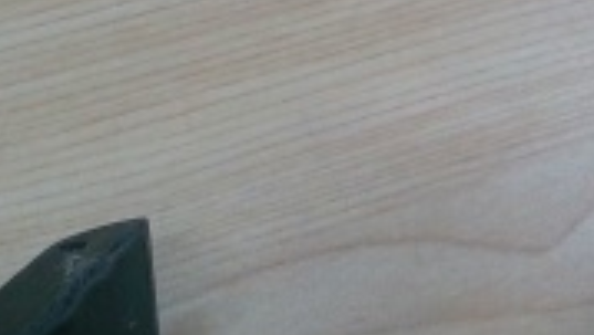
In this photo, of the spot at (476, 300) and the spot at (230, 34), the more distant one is the spot at (230, 34).
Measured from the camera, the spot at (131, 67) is 13.3 centimetres away.
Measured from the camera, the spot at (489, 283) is 10.4 centimetres away.
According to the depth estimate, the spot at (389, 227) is 11.1 centimetres from the camera.
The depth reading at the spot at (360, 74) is 12.8 centimetres.
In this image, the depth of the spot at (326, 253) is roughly 11.0 centimetres.
